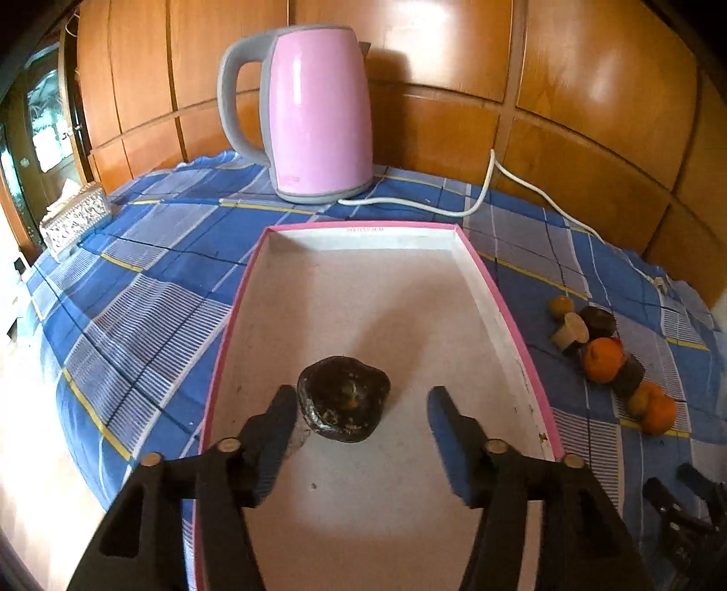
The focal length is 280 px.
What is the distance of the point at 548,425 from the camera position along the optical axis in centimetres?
12.4

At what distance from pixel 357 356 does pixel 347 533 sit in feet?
0.365

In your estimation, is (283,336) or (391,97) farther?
(391,97)

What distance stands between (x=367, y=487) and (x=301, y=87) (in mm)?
363

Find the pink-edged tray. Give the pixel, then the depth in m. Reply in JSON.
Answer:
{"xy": [491, 282], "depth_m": 0.198}

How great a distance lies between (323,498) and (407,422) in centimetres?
6.5

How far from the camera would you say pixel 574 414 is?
6.20 inches

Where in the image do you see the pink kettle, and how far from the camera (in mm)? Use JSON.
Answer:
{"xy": [318, 114], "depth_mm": 252}

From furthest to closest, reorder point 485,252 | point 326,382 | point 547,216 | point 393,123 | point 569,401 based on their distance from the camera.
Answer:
point 393,123 → point 547,216 → point 485,252 → point 569,401 → point 326,382

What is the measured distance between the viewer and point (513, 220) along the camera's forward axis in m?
0.340

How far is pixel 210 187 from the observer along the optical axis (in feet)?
1.343

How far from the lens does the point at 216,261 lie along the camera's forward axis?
261mm

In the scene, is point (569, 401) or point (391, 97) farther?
point (391, 97)

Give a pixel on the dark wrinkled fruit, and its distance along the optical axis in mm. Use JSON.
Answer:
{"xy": [343, 398], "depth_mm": 137}

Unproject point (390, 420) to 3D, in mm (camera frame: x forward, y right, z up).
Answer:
(155, 17, -60)

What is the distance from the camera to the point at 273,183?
1.113 ft

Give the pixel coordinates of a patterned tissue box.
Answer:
(75,218)

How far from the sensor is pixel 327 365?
143 millimetres

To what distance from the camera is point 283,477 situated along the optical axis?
13.0 centimetres

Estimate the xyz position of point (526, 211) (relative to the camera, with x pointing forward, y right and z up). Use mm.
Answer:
(358, 259, 165)

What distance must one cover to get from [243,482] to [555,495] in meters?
0.088
